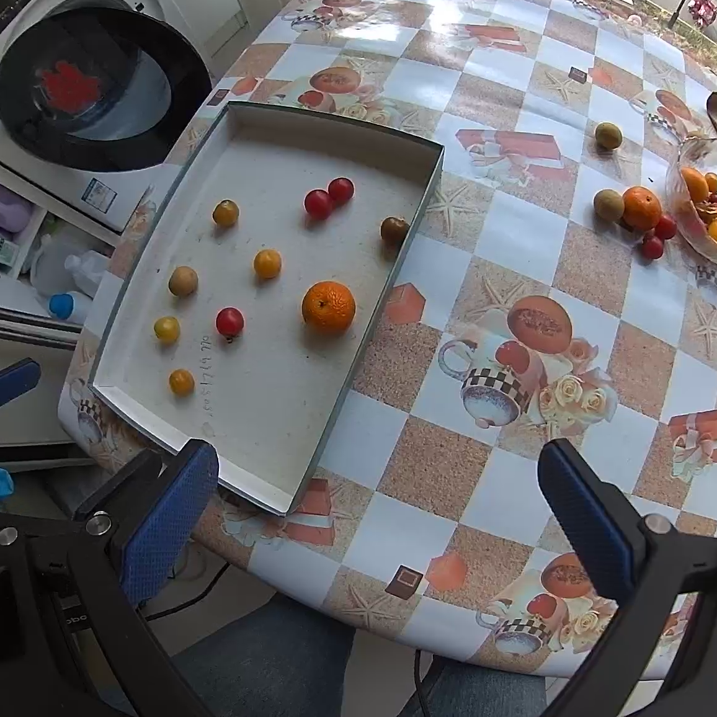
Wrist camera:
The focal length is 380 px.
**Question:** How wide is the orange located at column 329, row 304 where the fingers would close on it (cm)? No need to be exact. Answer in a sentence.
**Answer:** That'd be about 4 centimetres.

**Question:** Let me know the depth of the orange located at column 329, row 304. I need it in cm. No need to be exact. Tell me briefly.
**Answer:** 25 centimetres or so.

